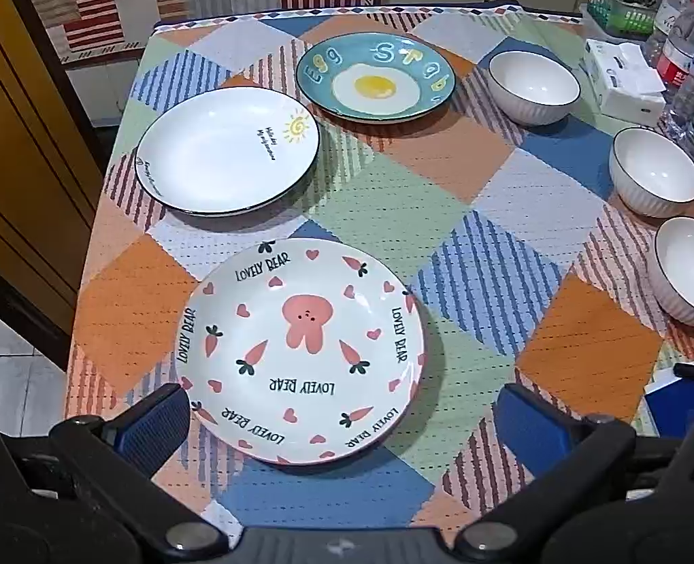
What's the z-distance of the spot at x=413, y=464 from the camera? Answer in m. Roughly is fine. about 0.38 m
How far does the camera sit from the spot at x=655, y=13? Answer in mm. about 599 mm
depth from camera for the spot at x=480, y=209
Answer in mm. about 519 mm
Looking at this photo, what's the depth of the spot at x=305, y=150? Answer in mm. about 531 mm
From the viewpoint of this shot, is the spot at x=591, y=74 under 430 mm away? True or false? false
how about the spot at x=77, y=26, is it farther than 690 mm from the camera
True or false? true
